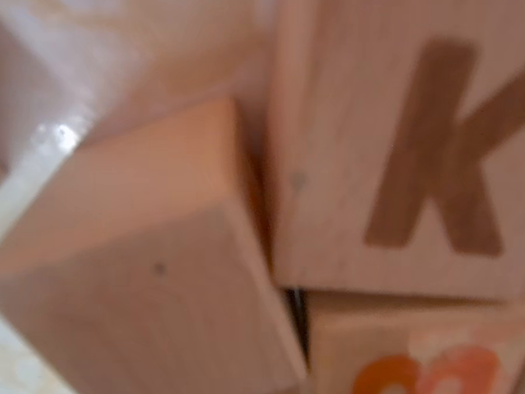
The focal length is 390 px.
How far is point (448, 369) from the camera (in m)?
0.05
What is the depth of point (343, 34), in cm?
2.9
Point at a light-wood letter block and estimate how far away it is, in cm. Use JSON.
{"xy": [126, 275], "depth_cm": 4.0}
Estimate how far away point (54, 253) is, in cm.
3.8
